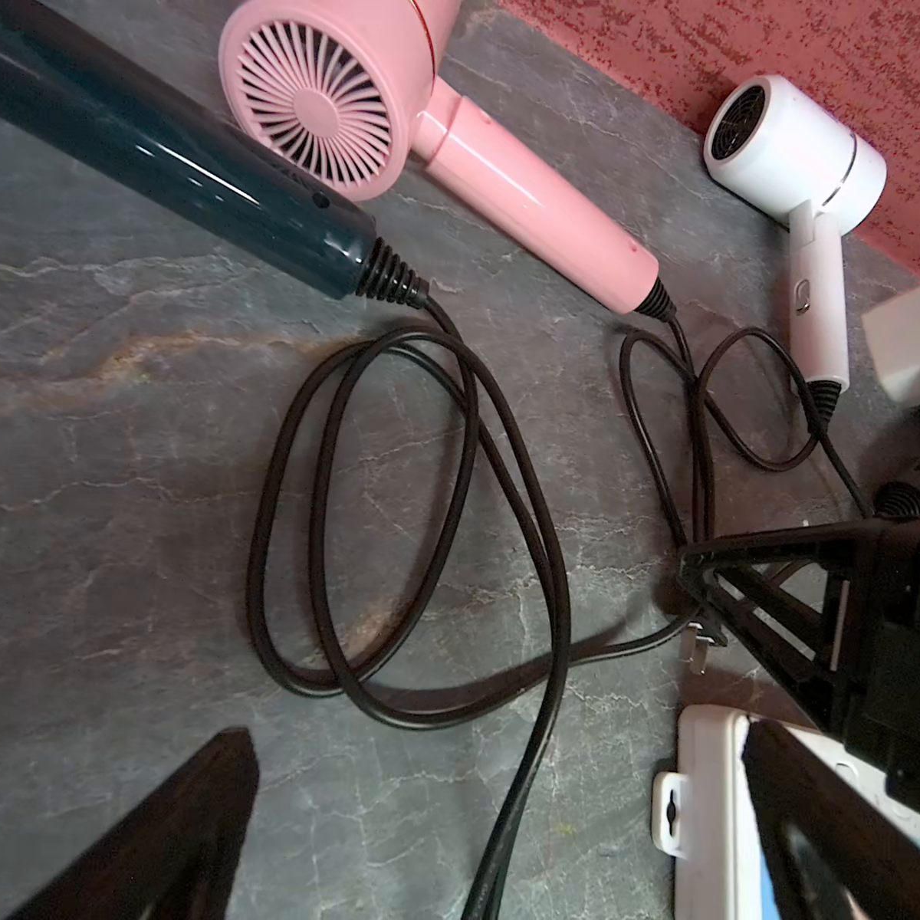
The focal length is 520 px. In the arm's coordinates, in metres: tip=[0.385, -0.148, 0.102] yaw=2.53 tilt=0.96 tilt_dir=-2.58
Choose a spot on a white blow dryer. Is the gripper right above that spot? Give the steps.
White blow dryer: pixel (783, 155)
Going straight down, the gripper lands at: (370, 720)
Error right in the picture ≈ 0.232 m
Error up in the picture ≈ 0.313 m
Picture right, in the arm's axes = (cos(yaw), sin(yaw)) = (cos(2.53), sin(2.53)) = (-0.819, 0.574)
Picture up, in the arm's axes = (-sin(yaw), cos(yaw)) = (-0.574, -0.819)
Move = error right × picture right + error up × picture up = 0.232 × (-0.819, 0.574) + 0.313 × (-0.574, -0.819) = (-0.370, -0.123) m
Goal = tip + move = (0.385, -0.148) + (-0.370, -0.123) = (0.015, -0.271) m
Length of the move = √((-0.370)² + (-0.123)²) = 0.390 m
Lined up (within 0.02 m)? 0.390 ≥ 0.02, so no
